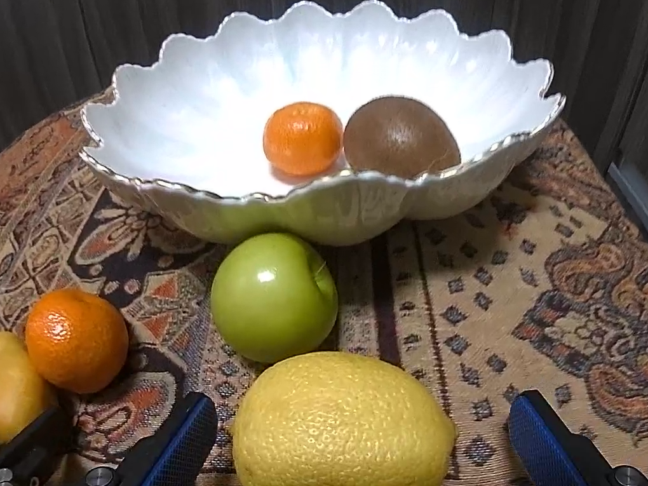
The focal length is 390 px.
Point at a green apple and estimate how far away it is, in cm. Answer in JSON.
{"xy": [273, 286], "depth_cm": 12.6}
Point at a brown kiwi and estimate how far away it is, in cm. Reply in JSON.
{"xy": [393, 135], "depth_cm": 16.7}
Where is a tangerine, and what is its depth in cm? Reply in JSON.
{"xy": [301, 140], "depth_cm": 19.4}
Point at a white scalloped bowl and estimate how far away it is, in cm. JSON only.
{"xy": [178, 138], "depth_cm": 23.2}
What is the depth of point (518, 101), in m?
0.203
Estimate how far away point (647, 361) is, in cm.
14.4
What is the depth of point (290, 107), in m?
0.198
